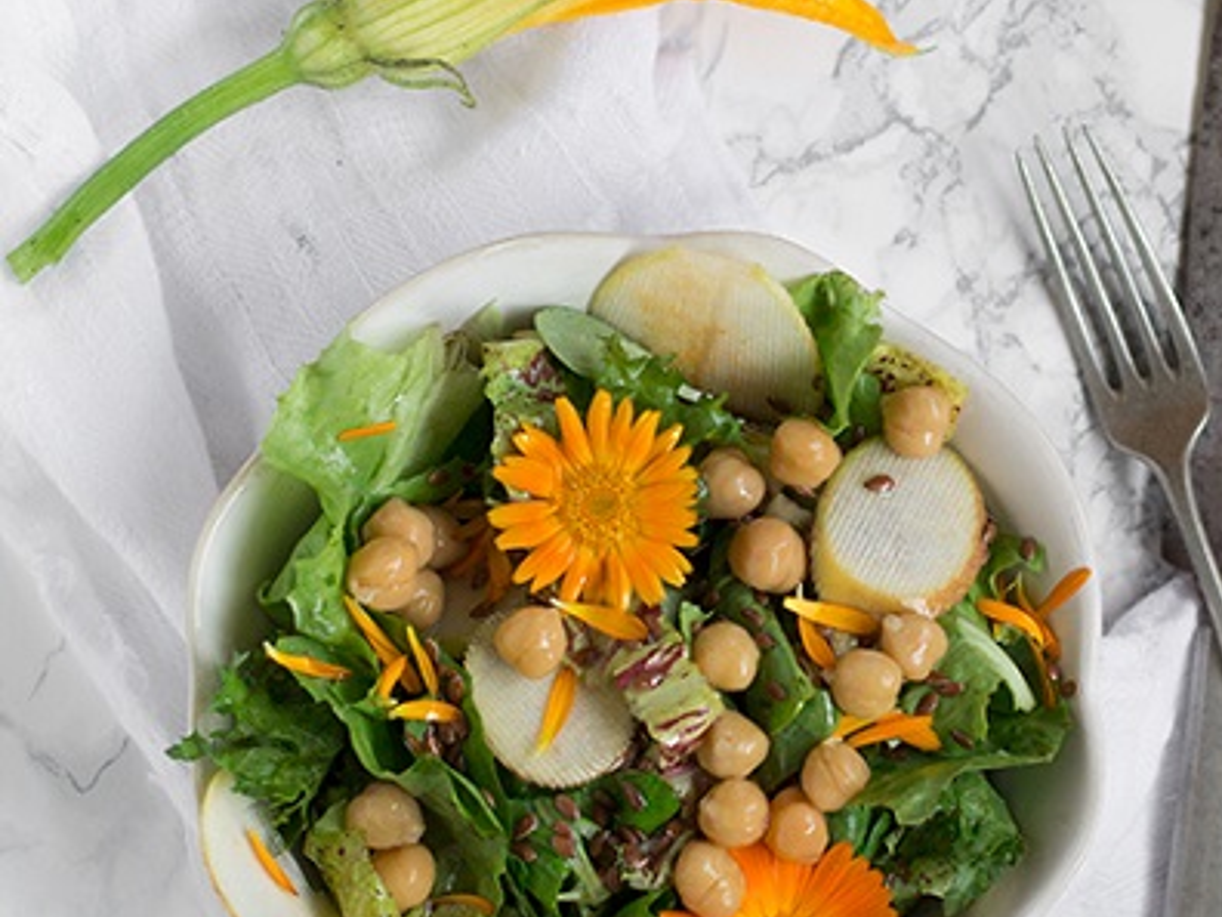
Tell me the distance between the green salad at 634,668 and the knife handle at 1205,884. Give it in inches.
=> about 6.3 inches
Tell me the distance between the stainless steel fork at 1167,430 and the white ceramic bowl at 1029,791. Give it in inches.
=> about 3.8 inches
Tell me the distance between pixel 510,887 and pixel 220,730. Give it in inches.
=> about 2.4 inches
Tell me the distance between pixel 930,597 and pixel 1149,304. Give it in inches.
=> about 4.6 inches
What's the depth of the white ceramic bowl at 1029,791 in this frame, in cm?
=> about 66.7 centimeters
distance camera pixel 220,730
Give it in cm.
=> about 63.2 centimeters
